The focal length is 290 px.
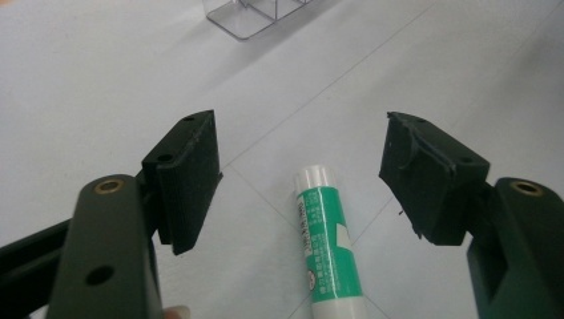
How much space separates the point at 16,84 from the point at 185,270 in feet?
0.696

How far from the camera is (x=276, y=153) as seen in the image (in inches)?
7.86

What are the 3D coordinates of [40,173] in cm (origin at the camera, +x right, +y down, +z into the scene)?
(-15.9, 0.9, 18.9)

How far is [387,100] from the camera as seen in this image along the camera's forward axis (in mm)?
228

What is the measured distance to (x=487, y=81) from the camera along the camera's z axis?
0.792 ft

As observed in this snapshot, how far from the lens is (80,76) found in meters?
0.236

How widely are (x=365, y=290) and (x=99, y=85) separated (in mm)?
244

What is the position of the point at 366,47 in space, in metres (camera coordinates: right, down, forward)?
(0.077, -0.102, 0.261)

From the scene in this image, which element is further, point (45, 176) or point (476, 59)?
point (476, 59)

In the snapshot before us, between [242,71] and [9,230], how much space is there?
187 mm

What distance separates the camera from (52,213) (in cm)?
17.5

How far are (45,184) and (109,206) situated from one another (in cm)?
16.0

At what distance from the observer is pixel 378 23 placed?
28.1cm

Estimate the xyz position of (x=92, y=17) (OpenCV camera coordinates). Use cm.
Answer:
(-18.3, -13.7, 27.7)

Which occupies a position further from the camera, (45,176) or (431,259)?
(45,176)

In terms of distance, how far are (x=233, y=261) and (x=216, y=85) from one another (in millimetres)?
139

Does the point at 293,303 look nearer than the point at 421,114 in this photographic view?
Yes

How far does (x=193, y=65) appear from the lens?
9.64 inches

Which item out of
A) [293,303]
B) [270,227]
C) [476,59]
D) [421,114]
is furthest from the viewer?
[476,59]

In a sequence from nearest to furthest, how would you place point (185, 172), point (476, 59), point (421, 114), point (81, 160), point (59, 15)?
point (185, 172)
point (81, 160)
point (421, 114)
point (476, 59)
point (59, 15)

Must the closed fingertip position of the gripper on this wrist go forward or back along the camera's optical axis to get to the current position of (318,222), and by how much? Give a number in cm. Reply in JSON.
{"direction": "forward", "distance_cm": 4.2}

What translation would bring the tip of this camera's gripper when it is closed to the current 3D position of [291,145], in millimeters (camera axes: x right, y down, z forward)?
(2, -5, 96)

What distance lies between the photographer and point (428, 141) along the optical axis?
86 millimetres

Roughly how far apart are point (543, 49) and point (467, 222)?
290 mm

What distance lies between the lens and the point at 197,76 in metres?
0.238

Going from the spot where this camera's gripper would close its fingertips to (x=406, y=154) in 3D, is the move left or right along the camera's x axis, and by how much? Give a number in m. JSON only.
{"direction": "right", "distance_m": 0.037}

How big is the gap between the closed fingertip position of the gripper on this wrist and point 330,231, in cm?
6.0
